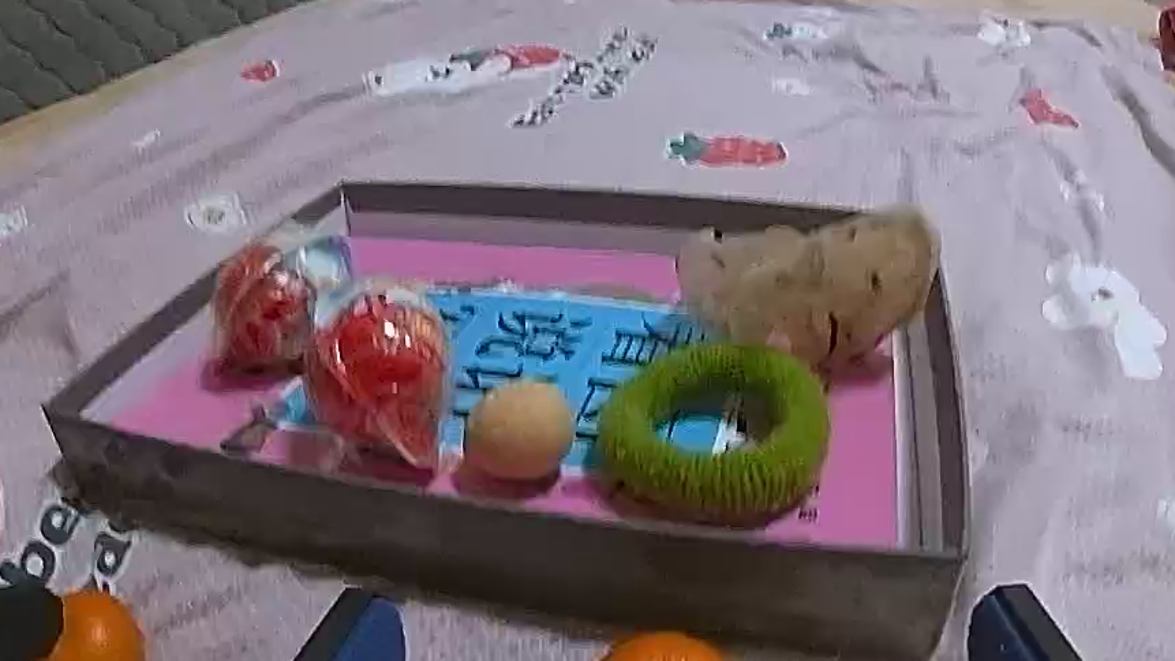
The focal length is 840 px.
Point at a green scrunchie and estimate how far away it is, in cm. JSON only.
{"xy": [756, 478], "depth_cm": 23.1}
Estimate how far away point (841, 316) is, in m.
0.291
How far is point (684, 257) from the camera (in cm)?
31.9
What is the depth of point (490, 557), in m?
0.214
